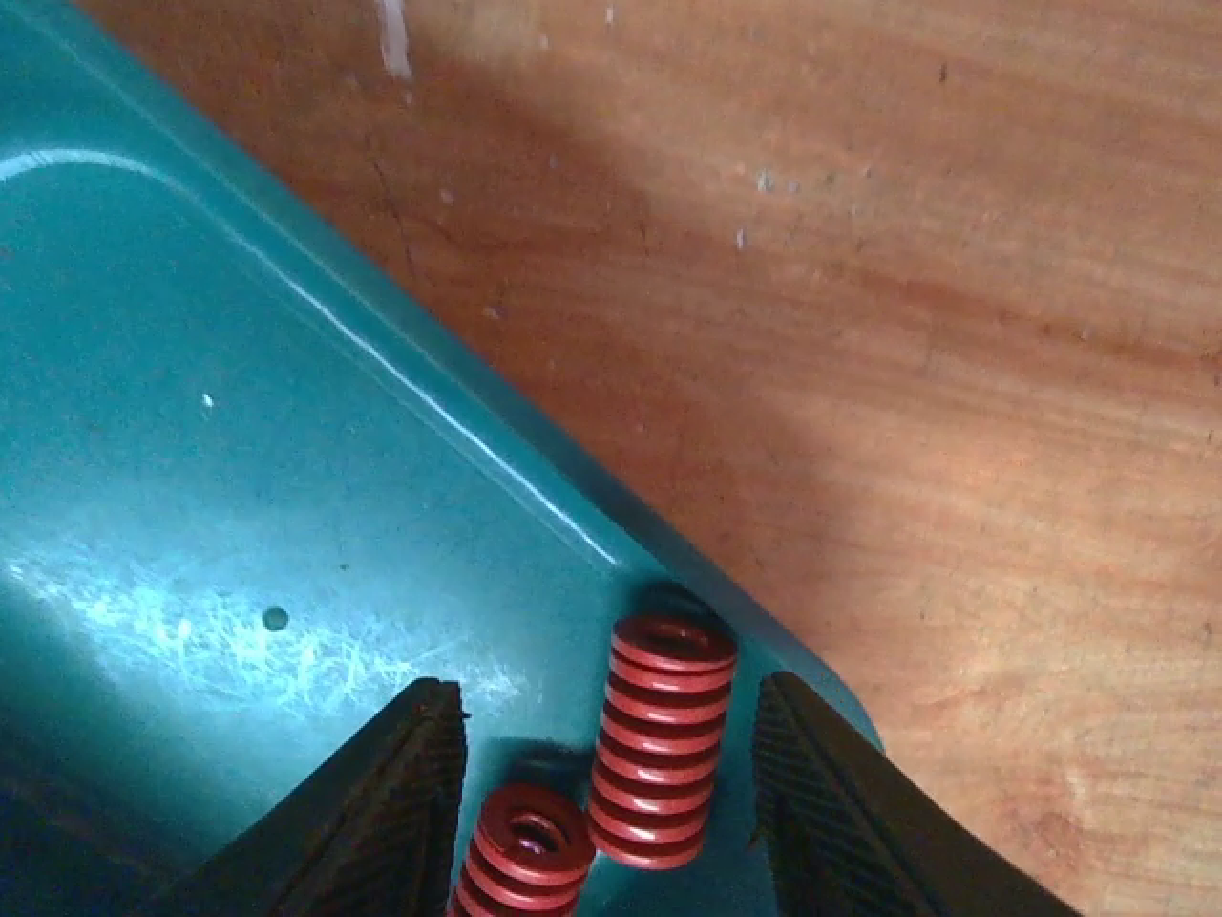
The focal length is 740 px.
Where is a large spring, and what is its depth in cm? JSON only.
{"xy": [673, 663], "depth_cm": 16.2}
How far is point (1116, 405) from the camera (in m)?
0.200
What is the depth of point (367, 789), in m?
0.064
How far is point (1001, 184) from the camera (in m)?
0.185
